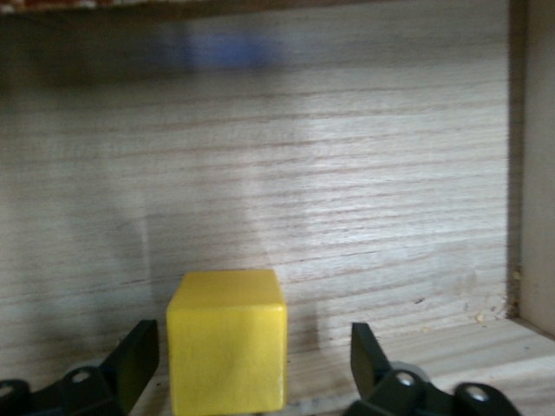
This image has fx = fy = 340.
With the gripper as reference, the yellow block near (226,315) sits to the left.
